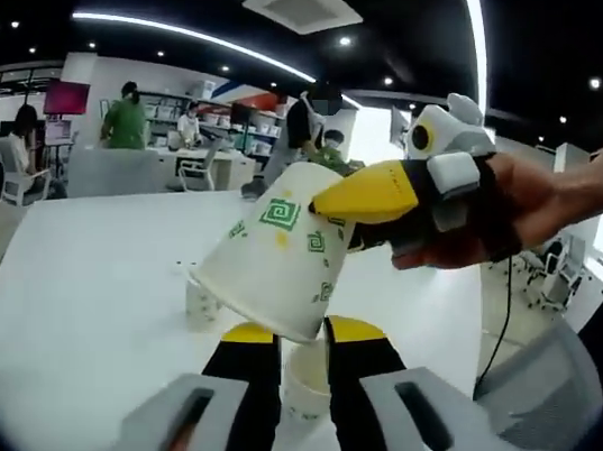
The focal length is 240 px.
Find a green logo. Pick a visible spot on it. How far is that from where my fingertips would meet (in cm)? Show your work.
Where the fingertips would meet: pixel (294, 299), depth ~ 12.4 cm
Green logo: pixel (282, 213), depth ~ 10.8 cm
Ahead = object depth - fingertip depth = 10.8 - 12.4 = -1.6 cm
Right of the fingertips ~ -0.5 cm
Down from the fingertips ~ -4.8 cm
Total distance = sqrt(ahead**2 + right**2 + down**2) = sqrt((-1.6)**2 + (-0.5)**2 + (-4.8)**2) = 5.1 cm
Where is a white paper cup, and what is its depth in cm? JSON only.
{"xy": [274, 269], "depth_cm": 9.4}
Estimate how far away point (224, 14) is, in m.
2.619
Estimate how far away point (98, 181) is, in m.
0.703
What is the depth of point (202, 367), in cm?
24.2
